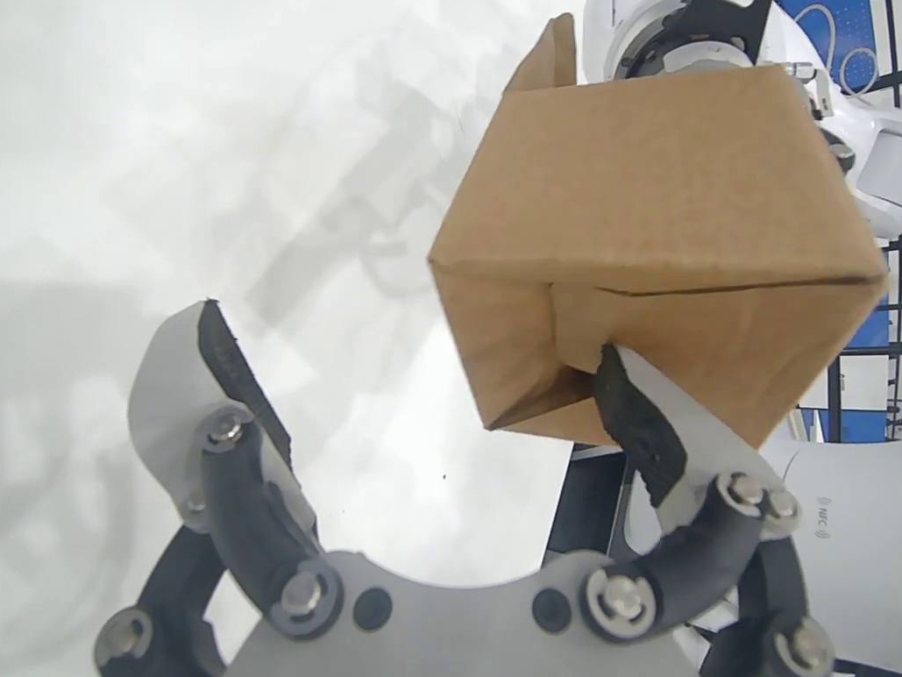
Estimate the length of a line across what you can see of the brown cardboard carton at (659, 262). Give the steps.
Physical span: about 8.2 cm
Endpoints: (434, 278), (877, 248)
Span in the image = sqrt((877 - 434)^2 + (278 - 248)^2) = 444 px
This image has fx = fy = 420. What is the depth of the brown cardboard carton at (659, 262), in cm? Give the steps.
Distance from the camera = focal length * physical span / span in the image = 420 * 8.2 / 444 = 7.8 cm
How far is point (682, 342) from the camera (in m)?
0.10
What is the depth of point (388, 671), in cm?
4.9
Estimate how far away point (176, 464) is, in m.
0.07
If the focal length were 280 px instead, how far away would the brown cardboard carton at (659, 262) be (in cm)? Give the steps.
Distance from the camera = focal length * physical span / span in the image = 280 * 8.2 / 444 = 5.2 cm
